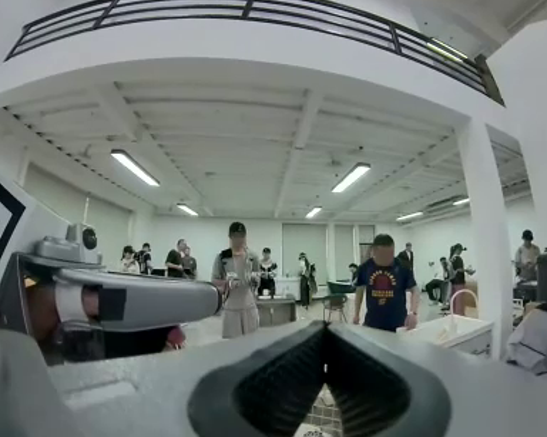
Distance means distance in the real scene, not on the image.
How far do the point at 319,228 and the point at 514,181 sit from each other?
15.762 feet

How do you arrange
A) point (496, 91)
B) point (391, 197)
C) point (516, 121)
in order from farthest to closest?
1. point (391, 197)
2. point (496, 91)
3. point (516, 121)

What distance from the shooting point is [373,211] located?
5053mm

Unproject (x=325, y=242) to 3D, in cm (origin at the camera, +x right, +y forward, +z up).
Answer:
(135.1, 547.9, -64.5)

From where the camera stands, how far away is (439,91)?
1345 millimetres

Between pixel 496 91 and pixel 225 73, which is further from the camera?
pixel 496 91

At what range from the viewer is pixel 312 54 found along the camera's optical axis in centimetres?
129.3

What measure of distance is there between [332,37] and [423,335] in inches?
96.65

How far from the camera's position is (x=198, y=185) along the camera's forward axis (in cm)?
441.9

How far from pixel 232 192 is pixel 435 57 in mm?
4329

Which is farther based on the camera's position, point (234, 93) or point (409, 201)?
point (409, 201)

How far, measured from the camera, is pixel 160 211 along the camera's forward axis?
574.9 centimetres

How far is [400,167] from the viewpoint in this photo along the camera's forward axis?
3.110 metres

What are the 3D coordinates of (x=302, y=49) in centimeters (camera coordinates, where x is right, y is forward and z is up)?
(15.2, 129.9, 122.3)

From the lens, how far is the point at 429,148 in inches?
95.38

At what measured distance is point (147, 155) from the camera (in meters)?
3.121

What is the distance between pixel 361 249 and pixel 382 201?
1340 millimetres

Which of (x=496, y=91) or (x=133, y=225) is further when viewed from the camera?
(x=133, y=225)

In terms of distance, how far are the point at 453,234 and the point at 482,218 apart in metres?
3.971

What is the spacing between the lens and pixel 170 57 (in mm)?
1228

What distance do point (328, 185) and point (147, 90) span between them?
3.346 meters

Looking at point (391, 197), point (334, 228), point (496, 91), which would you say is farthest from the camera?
point (334, 228)

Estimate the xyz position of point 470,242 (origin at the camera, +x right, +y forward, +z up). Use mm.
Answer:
(4519, 3616, -594)
